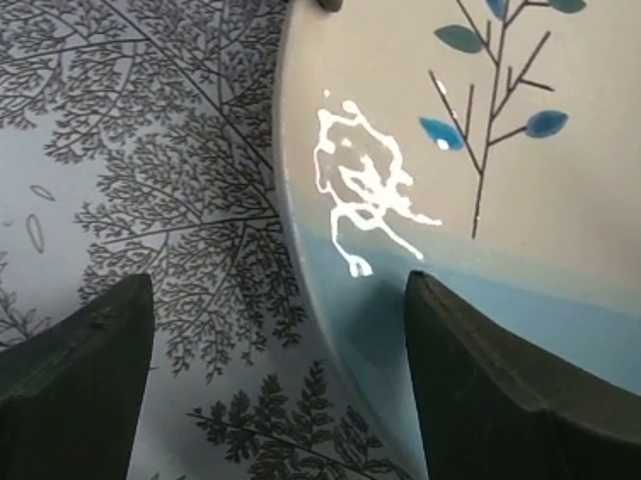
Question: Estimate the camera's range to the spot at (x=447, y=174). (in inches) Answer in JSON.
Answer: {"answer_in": 6.8}

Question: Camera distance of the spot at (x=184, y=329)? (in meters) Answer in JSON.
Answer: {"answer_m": 0.159}

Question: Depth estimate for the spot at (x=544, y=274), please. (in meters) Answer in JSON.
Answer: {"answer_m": 0.179}

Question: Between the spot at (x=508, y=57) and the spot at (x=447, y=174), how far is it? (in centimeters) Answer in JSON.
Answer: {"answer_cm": 3.7}

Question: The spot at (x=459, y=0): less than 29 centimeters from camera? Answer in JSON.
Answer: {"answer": true}

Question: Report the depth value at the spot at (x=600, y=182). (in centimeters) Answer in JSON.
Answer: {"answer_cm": 18.7}

